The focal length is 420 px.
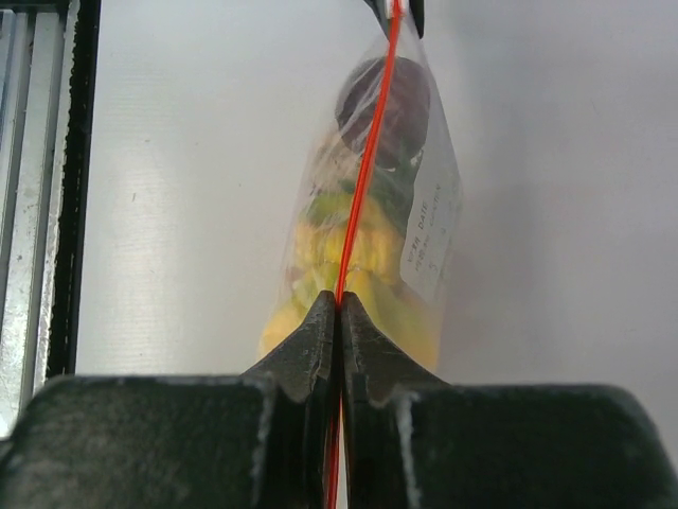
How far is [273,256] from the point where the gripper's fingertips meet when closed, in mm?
242

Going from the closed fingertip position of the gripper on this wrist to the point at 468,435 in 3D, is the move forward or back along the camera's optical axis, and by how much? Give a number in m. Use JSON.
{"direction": "back", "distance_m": 0.117}

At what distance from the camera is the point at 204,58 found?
0.424 metres

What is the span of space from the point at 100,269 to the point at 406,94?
0.319 m

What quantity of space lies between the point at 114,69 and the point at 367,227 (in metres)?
0.384

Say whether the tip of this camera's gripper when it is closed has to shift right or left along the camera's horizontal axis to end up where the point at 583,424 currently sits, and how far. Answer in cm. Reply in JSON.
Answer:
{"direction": "right", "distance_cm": 2.1}

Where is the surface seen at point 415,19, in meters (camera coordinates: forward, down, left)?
(0.200, -0.114, -0.036)

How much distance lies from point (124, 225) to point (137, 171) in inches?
2.12

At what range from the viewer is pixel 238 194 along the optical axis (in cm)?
39.3

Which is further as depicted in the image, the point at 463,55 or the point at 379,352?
the point at 463,55

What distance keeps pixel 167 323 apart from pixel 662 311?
468 mm

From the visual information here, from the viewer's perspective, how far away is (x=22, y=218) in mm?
372

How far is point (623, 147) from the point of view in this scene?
0.438 m

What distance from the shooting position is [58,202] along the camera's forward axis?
37.8 cm

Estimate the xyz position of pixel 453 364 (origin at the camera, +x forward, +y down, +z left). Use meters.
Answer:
(0.373, 0.099, -0.101)

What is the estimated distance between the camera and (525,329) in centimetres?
38.6

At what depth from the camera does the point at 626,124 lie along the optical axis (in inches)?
17.52

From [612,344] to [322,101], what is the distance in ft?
1.210

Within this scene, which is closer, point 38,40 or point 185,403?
point 185,403

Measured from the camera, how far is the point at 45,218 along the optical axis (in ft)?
1.225

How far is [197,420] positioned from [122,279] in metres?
0.384

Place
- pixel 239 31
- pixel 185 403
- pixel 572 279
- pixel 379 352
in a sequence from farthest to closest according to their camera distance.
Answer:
pixel 239 31 > pixel 572 279 > pixel 379 352 > pixel 185 403

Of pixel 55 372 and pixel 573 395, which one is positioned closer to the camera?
pixel 573 395

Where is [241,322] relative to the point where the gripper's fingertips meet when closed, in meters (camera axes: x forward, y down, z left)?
(0.217, 0.044, 0.088)

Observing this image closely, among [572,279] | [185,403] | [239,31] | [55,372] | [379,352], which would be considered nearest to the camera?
[185,403]

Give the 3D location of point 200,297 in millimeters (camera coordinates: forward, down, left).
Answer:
(369, 39, 126)

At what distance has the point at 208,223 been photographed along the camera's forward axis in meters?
0.385
